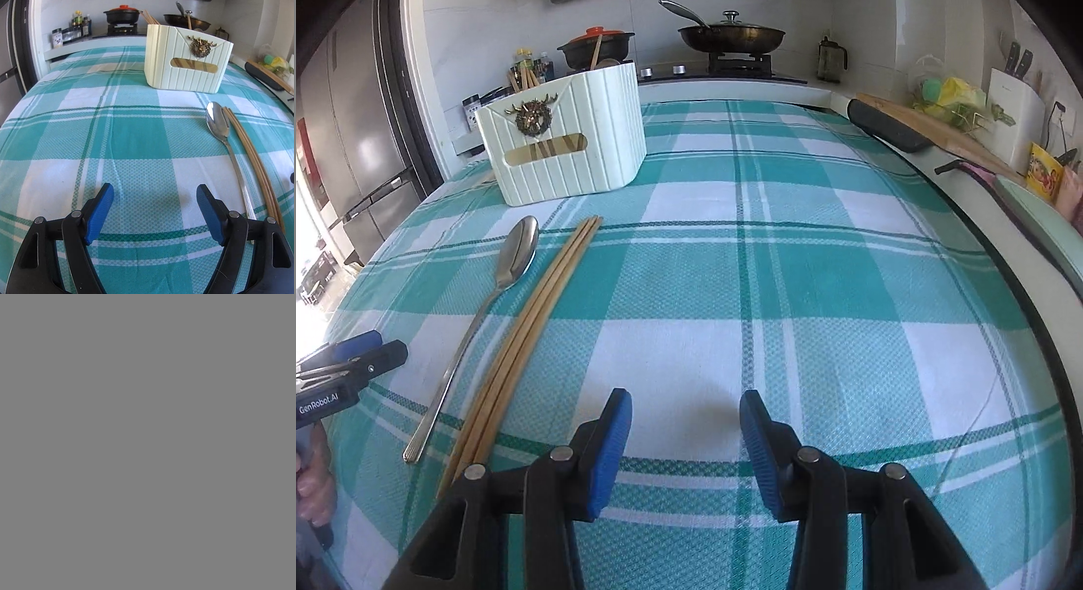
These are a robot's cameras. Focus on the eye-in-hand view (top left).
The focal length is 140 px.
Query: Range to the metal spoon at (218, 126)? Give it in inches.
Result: About 6.8 in
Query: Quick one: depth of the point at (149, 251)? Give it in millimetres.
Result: About 88 mm
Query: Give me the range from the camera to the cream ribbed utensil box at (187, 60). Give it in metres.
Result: About 0.205 m
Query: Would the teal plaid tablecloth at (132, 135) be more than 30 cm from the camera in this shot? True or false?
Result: False
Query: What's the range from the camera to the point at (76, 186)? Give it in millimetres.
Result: About 120 mm
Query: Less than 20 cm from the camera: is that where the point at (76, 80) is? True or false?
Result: False
